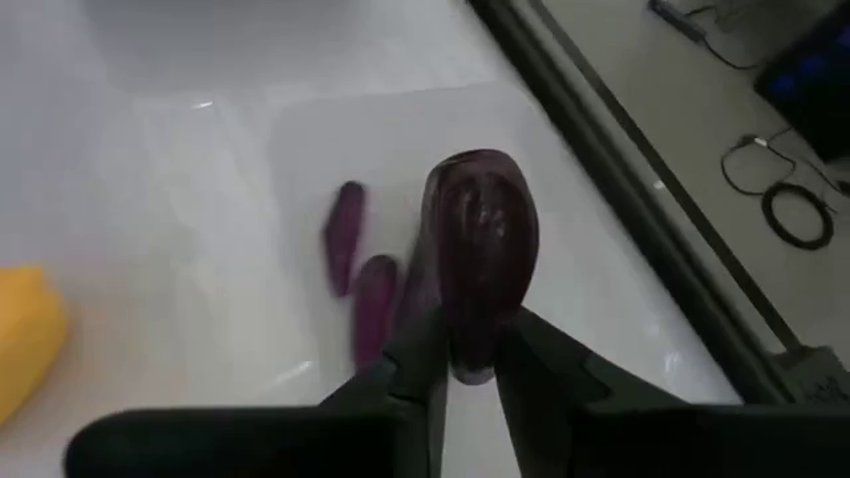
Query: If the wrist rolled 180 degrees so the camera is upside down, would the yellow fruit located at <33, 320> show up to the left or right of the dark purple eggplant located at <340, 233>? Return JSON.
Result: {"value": "right"}
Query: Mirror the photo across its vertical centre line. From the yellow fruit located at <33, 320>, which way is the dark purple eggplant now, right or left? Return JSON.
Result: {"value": "left"}
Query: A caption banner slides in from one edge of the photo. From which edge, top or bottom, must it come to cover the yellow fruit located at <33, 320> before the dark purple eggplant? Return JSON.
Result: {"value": "bottom"}
